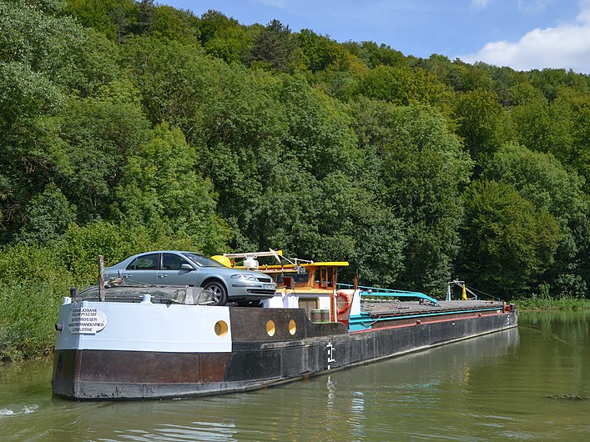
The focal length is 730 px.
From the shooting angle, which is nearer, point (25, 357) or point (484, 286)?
point (25, 357)

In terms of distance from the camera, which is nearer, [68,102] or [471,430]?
[471,430]

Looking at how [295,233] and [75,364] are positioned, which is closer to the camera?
[75,364]

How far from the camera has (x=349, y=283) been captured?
5005 cm

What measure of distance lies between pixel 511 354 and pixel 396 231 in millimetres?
24711

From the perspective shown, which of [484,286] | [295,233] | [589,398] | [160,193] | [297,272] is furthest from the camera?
[484,286]

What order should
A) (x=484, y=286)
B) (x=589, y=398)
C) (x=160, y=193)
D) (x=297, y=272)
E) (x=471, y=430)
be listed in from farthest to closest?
1. (x=484, y=286)
2. (x=160, y=193)
3. (x=297, y=272)
4. (x=589, y=398)
5. (x=471, y=430)

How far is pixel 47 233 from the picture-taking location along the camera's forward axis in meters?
34.4

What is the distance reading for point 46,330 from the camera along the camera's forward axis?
23.0 metres

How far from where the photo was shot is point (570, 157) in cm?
7827

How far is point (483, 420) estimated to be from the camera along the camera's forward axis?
1385 cm

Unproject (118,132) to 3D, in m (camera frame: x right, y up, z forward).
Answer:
(-9.63, 4.84, 39.30)

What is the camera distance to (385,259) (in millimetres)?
49358

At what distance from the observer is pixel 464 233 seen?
59996mm

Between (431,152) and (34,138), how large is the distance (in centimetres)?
2990

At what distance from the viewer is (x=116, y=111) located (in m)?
39.2

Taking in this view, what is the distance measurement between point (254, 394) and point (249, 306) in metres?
2.50

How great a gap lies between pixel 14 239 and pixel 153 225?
21.9ft

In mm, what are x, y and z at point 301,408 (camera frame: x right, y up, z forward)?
(135, -3820, 14821)

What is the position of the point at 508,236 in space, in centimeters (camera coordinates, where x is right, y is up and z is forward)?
(1642, -119, 5631)

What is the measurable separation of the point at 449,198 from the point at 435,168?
7.84ft

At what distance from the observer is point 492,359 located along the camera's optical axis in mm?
24456

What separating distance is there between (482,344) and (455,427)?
752 inches
